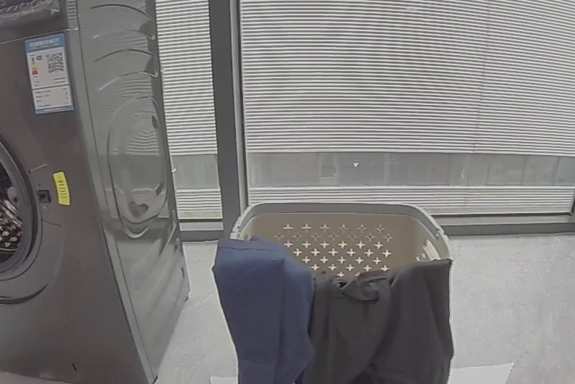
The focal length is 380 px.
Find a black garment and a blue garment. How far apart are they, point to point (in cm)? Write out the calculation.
Black garment: pixel (382, 327), depth ≈ 55.9 cm
Blue garment: pixel (262, 285), depth ≈ 55.6 cm
Difference across the image ≈ 19.6 cm
Depth difference = 55.9 − 55.6 = 0.3 cm
Distance = √(difference across the image² + depth difference²) = √(19.6² + 0.3²) = 19.6 cm
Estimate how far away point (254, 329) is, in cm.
56.3
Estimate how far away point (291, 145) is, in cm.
132.5
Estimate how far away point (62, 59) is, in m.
0.456
